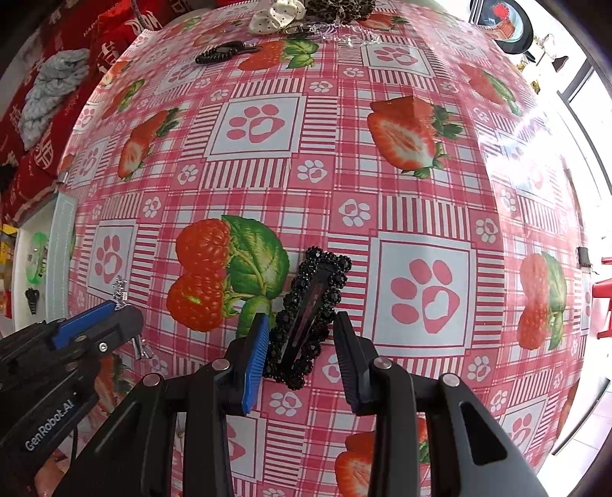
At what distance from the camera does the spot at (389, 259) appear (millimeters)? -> 132 mm
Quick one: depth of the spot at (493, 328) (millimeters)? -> 114 mm
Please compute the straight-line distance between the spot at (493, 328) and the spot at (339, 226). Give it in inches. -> 5.0 in
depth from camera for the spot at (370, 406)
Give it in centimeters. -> 6.4 cm
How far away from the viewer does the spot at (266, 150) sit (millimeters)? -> 156 mm
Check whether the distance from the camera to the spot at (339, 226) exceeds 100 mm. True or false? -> true
